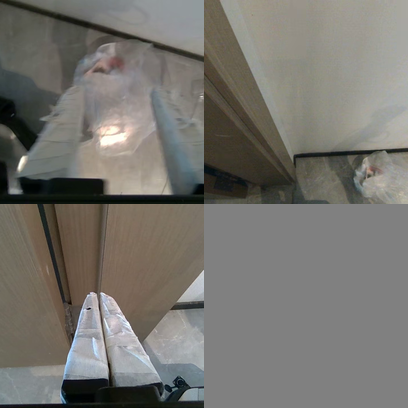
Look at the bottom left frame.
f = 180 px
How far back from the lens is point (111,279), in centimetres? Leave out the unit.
32.3
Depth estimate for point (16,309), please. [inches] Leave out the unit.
10.6
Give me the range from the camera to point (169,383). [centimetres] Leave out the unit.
67.3
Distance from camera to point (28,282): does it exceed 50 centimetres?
No.
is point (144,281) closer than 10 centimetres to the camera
No.
